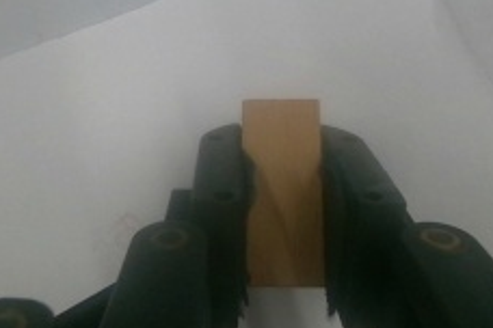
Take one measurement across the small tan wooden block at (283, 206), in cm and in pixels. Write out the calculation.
True size ≈ 3.5 cm
Opposite edges: (281, 99), (285, 285)
Size in the image = sqrt((285 - 281)^2 + (285 - 99)^2) = 186 px
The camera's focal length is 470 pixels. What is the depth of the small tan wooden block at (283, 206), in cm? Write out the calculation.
Distance from the camera = focal length * true size / size in the image = 470 * 3.5 / 186 = 8.8 cm
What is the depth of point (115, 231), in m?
0.108
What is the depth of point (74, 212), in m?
0.109
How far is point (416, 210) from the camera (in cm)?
10.8
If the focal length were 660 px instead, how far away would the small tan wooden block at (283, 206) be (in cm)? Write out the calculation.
Distance from the camera = focal length * true size / size in the image = 660 * 3.5 / 186 = 12.4 cm
